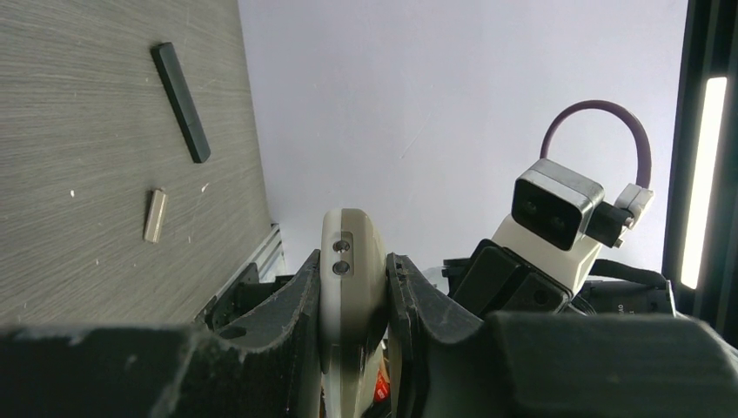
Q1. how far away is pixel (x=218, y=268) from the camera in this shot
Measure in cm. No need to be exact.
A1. ~56 centimetres

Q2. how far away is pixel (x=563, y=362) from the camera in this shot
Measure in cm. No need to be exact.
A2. ~3 centimetres

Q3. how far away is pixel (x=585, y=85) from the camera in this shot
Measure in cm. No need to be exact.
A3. ~81 centimetres

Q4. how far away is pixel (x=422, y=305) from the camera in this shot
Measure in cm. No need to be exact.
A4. ~9 centimetres

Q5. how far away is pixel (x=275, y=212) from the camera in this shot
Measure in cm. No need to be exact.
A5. ~88 centimetres

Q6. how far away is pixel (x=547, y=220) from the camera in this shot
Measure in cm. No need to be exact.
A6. ~21 centimetres

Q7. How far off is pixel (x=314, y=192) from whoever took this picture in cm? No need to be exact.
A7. ~87 centimetres

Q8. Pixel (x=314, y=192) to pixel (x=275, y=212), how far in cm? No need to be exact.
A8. ~10 centimetres

